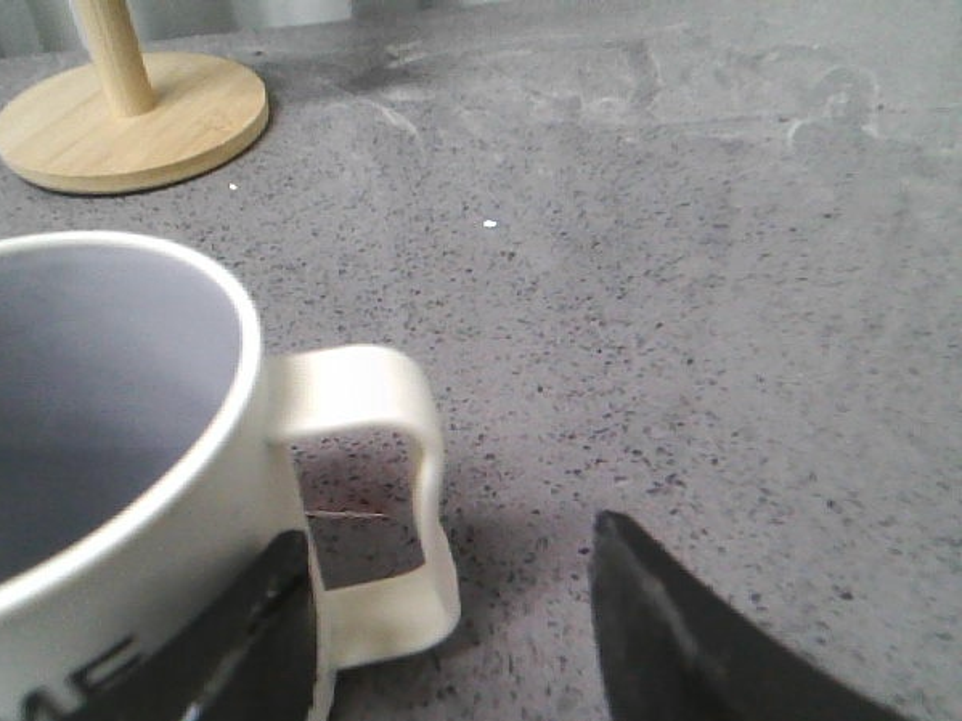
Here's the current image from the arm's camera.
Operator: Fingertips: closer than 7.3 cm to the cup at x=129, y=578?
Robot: yes
